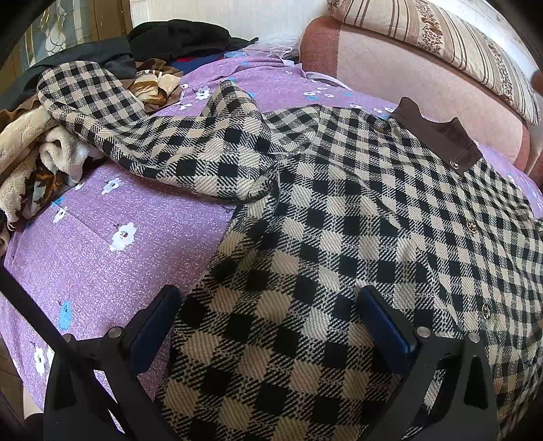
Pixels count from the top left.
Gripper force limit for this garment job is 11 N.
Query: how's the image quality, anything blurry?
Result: Lighting is fairly even and the garment is clear, but the dark gripper fingers up close are soft.
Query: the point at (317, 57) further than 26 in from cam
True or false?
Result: False.
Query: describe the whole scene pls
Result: A black-and-cream checked garment with a brown collar is spread over a purple flowered cover, one sleeve stretched out to the left. Pink padded furniture is behind it, and there's a pile of dark, tan and cream fabrics on the left. Two dark gripper fingers reach in from the bottom.
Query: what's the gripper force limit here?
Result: 11 N
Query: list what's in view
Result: checked coat, purple flowered cover, pink padded furniture, piled fabrics, black gripper fingers
